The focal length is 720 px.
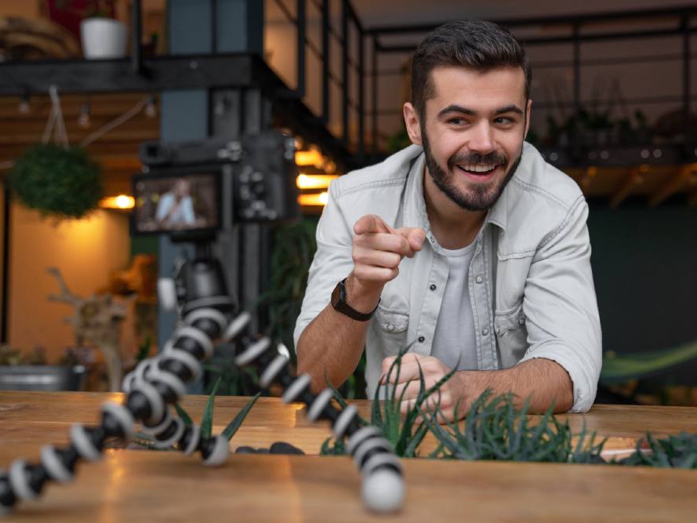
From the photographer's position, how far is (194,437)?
55cm

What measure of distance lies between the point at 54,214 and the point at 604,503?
264 centimetres

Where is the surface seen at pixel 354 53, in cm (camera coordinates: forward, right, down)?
(668, 6, -193)

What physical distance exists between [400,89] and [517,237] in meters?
5.76

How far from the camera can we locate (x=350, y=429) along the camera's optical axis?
518mm

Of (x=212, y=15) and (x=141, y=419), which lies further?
(x=212, y=15)

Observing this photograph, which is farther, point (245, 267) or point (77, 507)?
point (245, 267)

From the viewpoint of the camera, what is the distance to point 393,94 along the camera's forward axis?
6910 mm

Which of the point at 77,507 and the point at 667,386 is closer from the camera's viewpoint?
the point at 77,507

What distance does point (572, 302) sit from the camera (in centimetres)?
127

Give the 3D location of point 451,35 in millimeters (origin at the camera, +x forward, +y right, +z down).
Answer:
(1327, 191, -418)

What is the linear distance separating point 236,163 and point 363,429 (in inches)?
8.5

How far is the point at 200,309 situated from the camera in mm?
517

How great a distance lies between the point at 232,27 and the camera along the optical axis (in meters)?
3.00

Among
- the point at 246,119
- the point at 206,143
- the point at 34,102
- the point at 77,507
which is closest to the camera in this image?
the point at 77,507

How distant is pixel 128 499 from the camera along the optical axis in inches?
18.0

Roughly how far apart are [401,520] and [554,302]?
947 millimetres

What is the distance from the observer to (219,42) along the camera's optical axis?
3032 mm

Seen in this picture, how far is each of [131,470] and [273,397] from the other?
2.13 feet

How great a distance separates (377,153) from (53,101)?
271 centimetres

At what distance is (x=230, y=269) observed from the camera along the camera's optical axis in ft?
9.59

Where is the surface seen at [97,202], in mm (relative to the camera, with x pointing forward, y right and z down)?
(2805, -981, -230)

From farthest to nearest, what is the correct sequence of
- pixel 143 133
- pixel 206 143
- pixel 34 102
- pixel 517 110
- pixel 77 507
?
pixel 143 133
pixel 34 102
pixel 517 110
pixel 206 143
pixel 77 507
